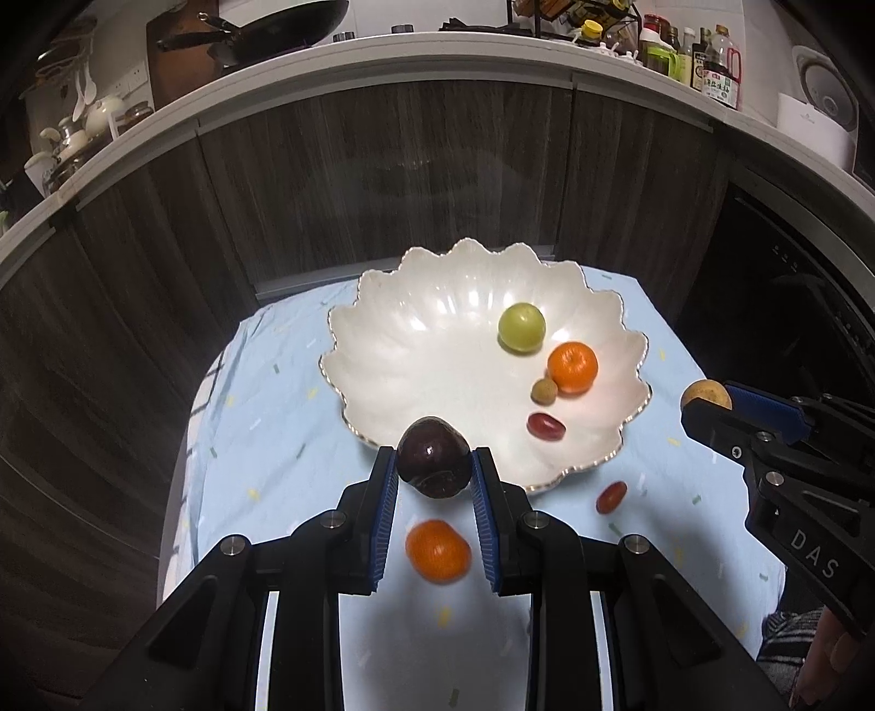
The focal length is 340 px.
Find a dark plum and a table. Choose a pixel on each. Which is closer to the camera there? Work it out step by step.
Dark plum: pixel (433, 462), depth ~ 10.7 cm
Table: pixel (262, 438), depth ~ 28.4 cm
Depths: 10.7 < 28.4
Answer: dark plum
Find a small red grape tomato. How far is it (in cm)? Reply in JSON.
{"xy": [610, 496], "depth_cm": 22.5}
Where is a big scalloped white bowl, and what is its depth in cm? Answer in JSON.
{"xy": [415, 306], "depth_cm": 35.8}
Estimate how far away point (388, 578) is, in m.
0.206
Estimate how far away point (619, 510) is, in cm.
22.5
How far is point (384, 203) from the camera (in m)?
0.490
